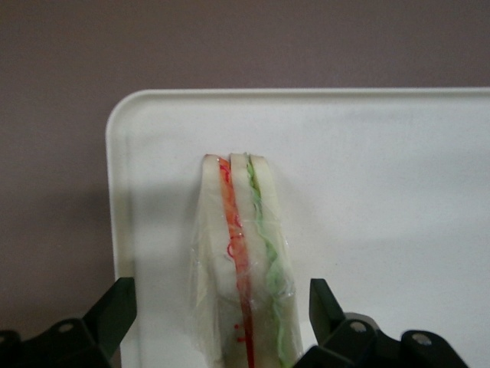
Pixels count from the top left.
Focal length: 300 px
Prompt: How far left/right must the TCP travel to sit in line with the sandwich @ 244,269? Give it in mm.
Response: right by 11 millimeters

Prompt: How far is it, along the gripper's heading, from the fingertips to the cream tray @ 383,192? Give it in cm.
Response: roughly 8 centimeters

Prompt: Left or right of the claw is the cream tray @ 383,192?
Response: right

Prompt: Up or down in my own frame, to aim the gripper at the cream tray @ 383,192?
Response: up

